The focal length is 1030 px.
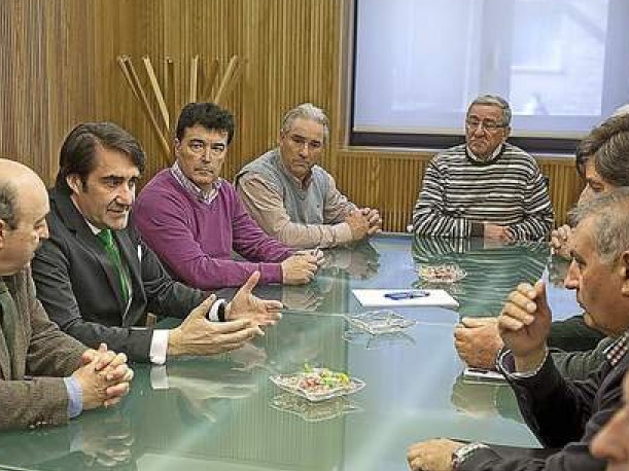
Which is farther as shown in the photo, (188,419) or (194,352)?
(194,352)

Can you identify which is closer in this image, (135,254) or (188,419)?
(188,419)

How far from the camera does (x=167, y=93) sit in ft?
21.9

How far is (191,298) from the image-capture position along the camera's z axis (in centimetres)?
376

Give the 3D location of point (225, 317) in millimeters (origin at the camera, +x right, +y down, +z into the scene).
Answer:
(-296, 274, 3445)

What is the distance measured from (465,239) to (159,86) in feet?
8.03

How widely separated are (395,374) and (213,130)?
1.85m

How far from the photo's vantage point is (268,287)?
4071mm

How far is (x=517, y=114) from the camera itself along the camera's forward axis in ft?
21.9

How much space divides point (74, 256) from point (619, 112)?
93.4 inches

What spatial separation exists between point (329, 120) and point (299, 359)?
3.82 metres

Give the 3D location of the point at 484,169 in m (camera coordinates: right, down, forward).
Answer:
(0.87, -0.34, 5.49)

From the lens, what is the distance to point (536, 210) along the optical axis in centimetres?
546

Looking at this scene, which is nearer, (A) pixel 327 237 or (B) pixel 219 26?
(A) pixel 327 237

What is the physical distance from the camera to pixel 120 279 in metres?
3.48

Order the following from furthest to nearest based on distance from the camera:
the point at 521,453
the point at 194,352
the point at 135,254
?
the point at 135,254, the point at 194,352, the point at 521,453

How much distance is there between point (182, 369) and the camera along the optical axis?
9.52 ft

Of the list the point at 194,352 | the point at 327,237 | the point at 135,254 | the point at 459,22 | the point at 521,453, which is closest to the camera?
the point at 521,453

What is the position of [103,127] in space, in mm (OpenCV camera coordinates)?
(-693, -358, 3358)

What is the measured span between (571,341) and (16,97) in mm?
3461

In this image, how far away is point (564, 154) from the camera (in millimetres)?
6569

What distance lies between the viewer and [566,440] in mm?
2461

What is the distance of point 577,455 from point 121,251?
206 cm
